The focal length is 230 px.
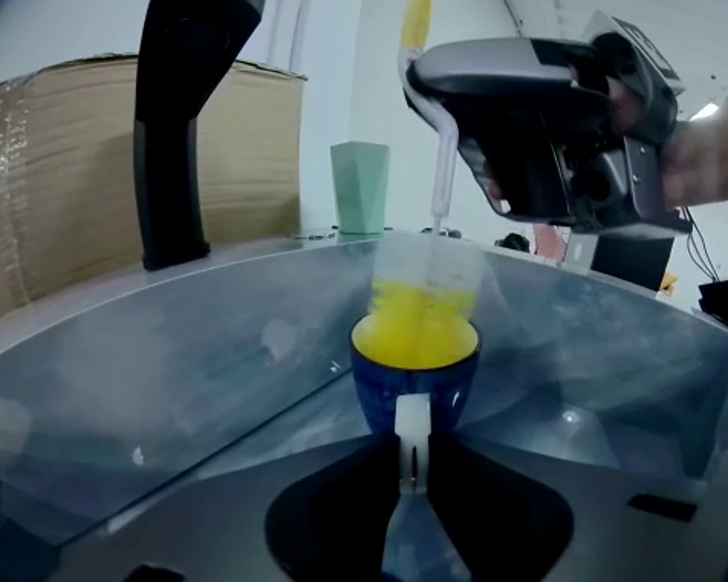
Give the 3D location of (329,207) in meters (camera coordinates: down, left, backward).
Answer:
(-0.130, 0.056, -0.361)

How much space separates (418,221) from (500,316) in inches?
30.74

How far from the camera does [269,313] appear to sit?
16.9cm

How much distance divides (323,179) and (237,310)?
25.9 centimetres

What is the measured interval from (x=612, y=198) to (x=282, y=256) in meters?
0.216

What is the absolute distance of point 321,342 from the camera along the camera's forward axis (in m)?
0.208

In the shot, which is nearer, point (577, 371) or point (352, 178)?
point (577, 371)

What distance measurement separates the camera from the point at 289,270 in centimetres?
17.4

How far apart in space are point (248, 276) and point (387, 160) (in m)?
0.207

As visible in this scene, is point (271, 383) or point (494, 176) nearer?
point (494, 176)

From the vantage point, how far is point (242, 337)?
6.14 inches

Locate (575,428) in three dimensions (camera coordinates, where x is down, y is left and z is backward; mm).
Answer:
(127, -194, -136)

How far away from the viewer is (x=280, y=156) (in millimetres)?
274

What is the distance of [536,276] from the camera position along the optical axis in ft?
0.556

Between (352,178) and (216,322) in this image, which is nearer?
(216,322)

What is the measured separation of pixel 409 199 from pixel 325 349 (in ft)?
2.526

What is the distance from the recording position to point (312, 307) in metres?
0.195

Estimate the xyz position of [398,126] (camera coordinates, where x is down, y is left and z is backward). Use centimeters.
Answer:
(-55.0, -9.3, -69.2)

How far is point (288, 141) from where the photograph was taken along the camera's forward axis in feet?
0.894

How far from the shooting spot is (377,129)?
0.638m

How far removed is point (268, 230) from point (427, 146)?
2.611ft
